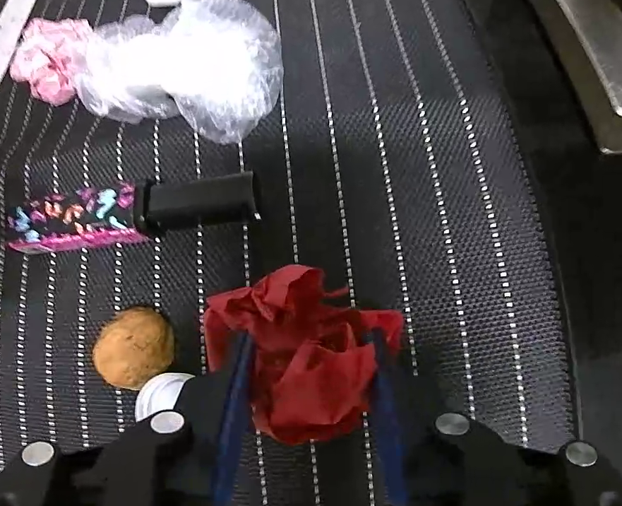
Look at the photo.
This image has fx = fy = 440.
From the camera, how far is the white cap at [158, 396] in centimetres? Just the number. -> 15.1
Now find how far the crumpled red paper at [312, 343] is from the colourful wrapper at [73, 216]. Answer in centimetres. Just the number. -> 12.2
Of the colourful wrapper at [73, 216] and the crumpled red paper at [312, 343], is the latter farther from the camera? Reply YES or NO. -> NO
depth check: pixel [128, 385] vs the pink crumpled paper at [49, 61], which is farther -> pink crumpled paper at [49, 61]
